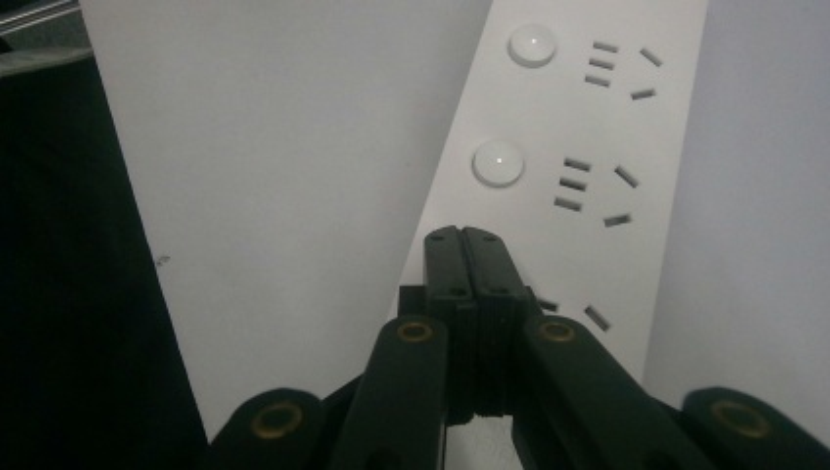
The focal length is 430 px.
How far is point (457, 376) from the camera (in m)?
0.07
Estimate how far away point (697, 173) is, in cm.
15.6
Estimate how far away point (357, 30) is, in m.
0.17
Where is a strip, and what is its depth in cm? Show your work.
Location: (588, 147)
Endpoints: (446, 149), (673, 190)
Size in the image = sqrt((673 - 446)^2 + (190 - 149)^2) = 231 px
Real size: about 6.6 cm
Depth = focal length * real size / size in the image = 430 * 6.6 / 231 = 12.3 cm
